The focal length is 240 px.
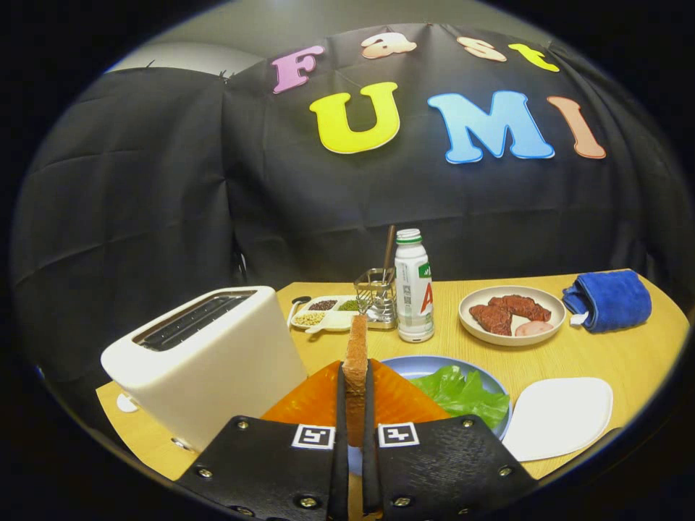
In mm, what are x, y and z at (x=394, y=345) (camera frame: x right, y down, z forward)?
(79, 164, 370)

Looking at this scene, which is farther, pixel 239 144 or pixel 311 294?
pixel 239 144

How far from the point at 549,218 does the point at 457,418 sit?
763mm

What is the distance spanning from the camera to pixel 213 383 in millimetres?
132

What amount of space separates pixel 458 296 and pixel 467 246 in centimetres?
20.6

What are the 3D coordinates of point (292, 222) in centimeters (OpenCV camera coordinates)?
(-20.0, -15.8, 83.2)

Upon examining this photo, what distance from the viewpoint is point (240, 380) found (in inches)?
6.29

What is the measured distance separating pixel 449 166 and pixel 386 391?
700mm

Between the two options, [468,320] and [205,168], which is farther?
[205,168]

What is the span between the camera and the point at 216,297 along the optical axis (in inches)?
10.25

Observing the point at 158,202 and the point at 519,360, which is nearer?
the point at 519,360

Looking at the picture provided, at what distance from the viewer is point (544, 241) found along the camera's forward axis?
53.8 centimetres

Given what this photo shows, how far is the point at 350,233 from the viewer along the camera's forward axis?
30.14 inches

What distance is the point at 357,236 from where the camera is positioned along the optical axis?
758mm

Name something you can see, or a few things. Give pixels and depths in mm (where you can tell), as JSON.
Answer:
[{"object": "white bottle", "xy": [413, 286], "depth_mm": 348}, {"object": "metal holder", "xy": [376, 297], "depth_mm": 442}, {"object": "blue plate", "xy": [434, 362], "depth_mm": 270}, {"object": "folded blue cloth", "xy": [607, 300]}, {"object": "white tray", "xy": [560, 416]}, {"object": "white toaster", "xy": [209, 358], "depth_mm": 137}]

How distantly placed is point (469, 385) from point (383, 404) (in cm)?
19.4

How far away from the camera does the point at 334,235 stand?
78.6 centimetres

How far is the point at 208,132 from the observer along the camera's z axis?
77.3 cm
